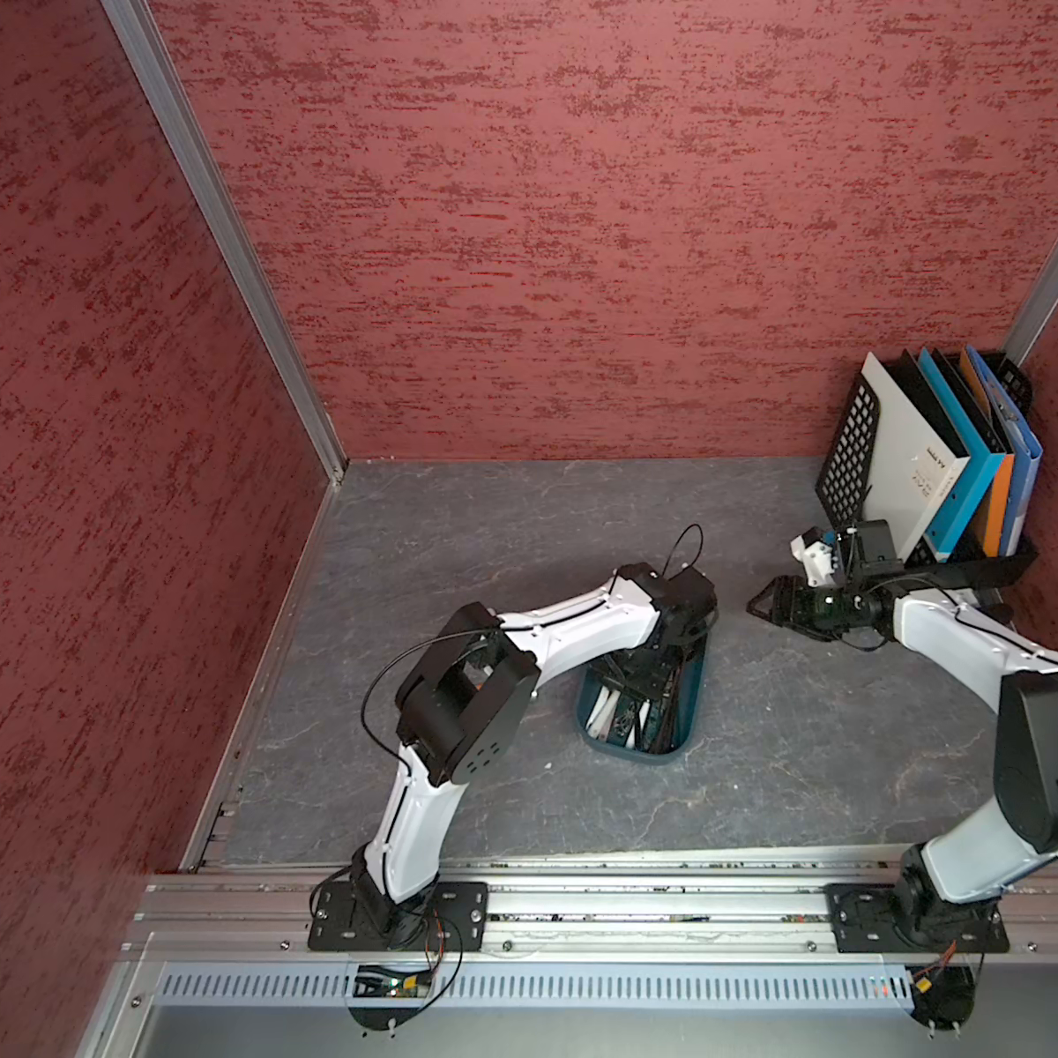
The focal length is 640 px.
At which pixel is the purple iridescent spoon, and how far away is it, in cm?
(686, 647), 93.6 cm
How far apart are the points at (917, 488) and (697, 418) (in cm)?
42.3
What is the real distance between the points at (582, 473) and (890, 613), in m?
0.680
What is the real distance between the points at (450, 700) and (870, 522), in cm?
51.4
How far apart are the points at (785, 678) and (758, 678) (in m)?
0.039
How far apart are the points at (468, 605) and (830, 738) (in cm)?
60.2
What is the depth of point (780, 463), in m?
1.239
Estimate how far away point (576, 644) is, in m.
0.577
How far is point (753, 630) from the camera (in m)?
1.012
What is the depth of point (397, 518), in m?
1.147
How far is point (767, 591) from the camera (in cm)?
87.3
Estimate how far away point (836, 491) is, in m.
1.124
